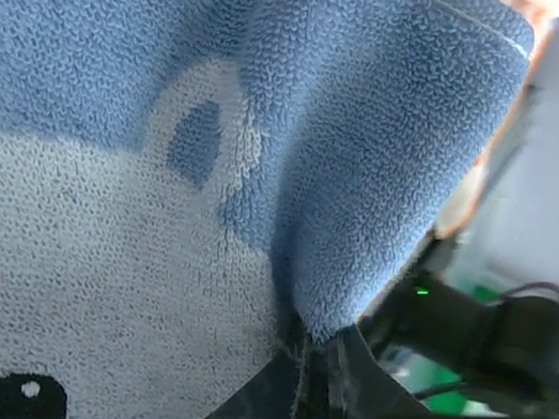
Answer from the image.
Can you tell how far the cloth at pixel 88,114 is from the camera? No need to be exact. about 5 inches
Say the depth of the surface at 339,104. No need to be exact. about 5 inches
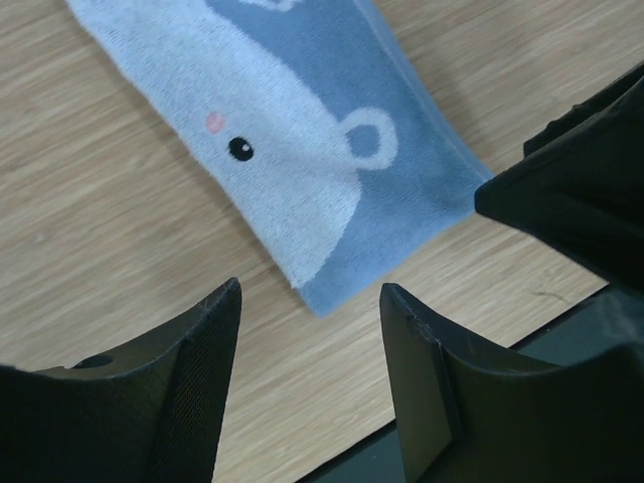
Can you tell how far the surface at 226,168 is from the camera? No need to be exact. about 8 inches
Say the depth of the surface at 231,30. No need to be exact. about 8 inches
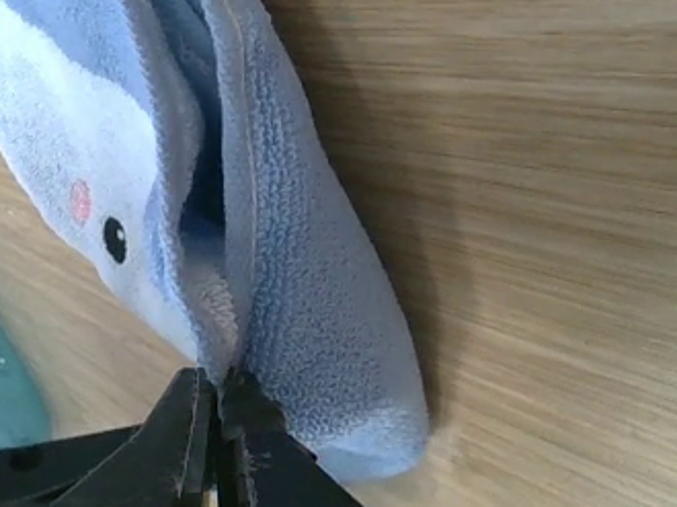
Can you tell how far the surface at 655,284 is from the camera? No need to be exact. about 5 inches
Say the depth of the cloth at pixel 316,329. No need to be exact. about 6 inches
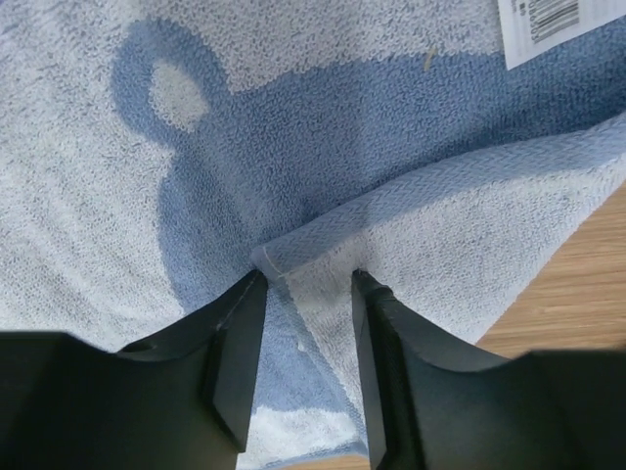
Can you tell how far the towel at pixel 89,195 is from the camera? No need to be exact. about 5 inches
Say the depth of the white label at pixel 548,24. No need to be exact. about 4 inches
